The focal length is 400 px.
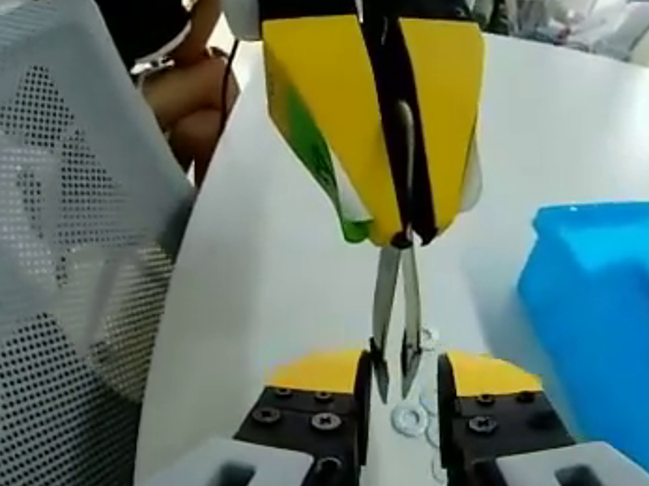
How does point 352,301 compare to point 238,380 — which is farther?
point 352,301

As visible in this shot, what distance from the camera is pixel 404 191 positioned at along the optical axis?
69 mm

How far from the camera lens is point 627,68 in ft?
1.966

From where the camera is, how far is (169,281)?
20.6 cm

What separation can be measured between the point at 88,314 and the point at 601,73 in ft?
2.568

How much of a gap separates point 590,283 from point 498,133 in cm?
24.3

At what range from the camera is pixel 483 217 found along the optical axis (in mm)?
250

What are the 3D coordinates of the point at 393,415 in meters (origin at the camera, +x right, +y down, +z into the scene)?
(0.026, 0.075, 0.157)

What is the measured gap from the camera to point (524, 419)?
0.232 ft

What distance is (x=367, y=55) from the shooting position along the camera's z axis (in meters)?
0.069

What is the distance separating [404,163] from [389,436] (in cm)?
12.6

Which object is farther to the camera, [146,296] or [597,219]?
[146,296]

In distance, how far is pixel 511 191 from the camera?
27.1 centimetres

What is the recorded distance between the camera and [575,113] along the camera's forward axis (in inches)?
15.30

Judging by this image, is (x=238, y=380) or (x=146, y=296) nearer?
(x=238, y=380)

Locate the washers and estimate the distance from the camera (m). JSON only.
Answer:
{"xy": [412, 417], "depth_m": 0.156}

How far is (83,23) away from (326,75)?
195 millimetres

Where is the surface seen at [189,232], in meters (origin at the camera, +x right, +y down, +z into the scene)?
(-0.083, -0.004, 0.234)
